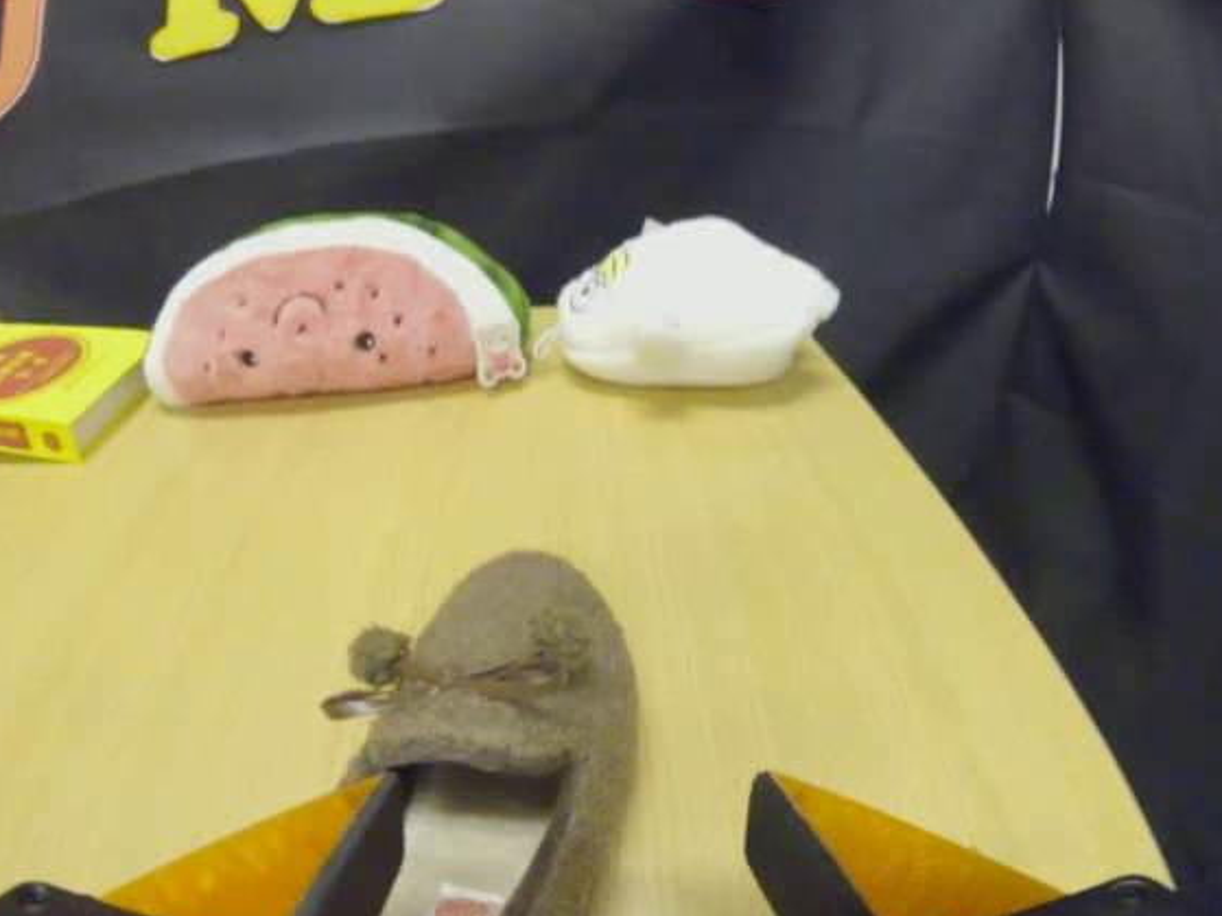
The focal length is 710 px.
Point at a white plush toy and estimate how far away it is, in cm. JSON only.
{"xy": [696, 307], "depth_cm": 46.0}
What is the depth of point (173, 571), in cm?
34.9
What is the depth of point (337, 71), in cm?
61.8
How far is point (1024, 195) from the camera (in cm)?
68.8
